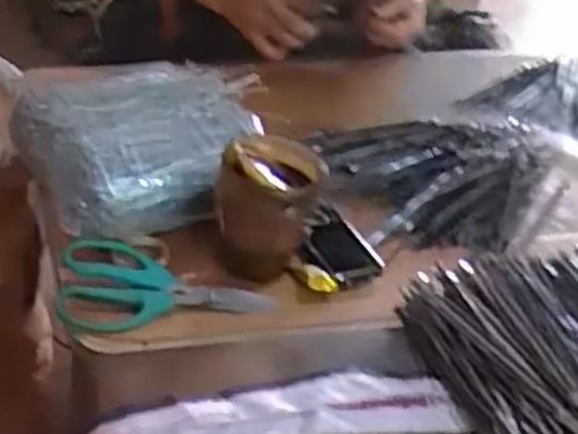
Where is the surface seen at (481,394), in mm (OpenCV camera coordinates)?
(139, 131, 668)

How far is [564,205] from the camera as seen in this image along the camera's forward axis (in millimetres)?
967

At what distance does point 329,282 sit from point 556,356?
18.8cm

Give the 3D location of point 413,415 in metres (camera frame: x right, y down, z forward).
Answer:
(0.090, 0.147, 0.662)

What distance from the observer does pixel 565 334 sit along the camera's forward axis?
0.725m

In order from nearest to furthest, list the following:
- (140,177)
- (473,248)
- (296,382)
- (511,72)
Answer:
1. (296,382)
2. (140,177)
3. (473,248)
4. (511,72)

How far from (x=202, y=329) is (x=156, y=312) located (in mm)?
40

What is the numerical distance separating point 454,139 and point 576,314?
29.6cm

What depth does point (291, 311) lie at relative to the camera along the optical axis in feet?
2.398

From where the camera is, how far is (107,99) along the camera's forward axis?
31.74 inches

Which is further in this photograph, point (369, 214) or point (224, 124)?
point (369, 214)

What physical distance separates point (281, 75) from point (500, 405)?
540 mm

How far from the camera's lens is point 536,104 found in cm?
114.5

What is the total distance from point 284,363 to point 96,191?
0.682ft

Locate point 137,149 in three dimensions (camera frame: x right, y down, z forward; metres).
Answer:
(-0.133, -0.059, 0.749)

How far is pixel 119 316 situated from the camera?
2.266 ft

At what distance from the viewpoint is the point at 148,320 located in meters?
0.693

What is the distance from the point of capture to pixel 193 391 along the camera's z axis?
0.627 meters

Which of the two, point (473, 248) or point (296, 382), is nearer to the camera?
point (296, 382)

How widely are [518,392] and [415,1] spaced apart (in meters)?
0.628

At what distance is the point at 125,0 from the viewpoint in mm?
1907

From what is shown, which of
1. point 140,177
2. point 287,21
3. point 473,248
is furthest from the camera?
point 287,21

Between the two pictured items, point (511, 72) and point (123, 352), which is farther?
point (511, 72)
